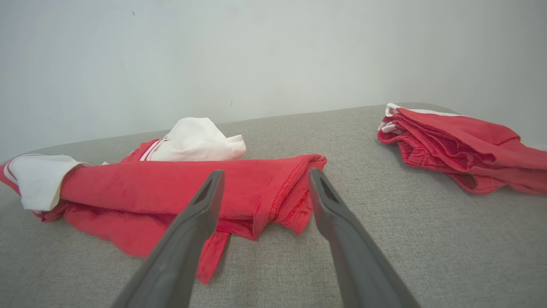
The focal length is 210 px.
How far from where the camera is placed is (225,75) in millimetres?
557

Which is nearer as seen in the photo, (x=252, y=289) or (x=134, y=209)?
(x=252, y=289)

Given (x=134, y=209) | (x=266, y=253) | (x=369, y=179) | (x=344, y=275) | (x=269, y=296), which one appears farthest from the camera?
(x=369, y=179)

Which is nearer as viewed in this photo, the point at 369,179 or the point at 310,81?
the point at 369,179

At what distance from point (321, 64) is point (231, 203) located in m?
0.496

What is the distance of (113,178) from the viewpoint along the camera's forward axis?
0.212 m

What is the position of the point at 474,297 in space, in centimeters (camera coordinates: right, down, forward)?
(14.2, 9.0, 13.9)

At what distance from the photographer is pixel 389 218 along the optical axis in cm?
19.5

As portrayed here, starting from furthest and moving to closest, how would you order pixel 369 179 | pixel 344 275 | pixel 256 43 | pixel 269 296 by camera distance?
pixel 256 43
pixel 369 179
pixel 269 296
pixel 344 275

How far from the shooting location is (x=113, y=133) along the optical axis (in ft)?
2.096

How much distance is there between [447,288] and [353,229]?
0.137m

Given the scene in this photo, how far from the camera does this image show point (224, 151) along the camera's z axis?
0.807ft

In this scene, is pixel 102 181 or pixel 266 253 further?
pixel 102 181

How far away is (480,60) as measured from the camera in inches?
20.53

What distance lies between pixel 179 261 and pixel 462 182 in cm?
27.1

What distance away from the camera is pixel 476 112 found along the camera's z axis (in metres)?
0.596

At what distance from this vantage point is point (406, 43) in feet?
1.678

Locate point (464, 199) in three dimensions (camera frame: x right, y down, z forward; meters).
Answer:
(0.190, 0.029, 0.202)

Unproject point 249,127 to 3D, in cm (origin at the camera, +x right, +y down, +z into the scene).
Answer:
(-4.8, -8.2, 39.9)

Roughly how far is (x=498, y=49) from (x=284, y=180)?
0.734m

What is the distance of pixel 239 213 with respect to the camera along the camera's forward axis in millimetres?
181

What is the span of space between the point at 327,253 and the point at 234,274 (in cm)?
8.0

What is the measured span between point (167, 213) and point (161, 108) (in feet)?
1.694
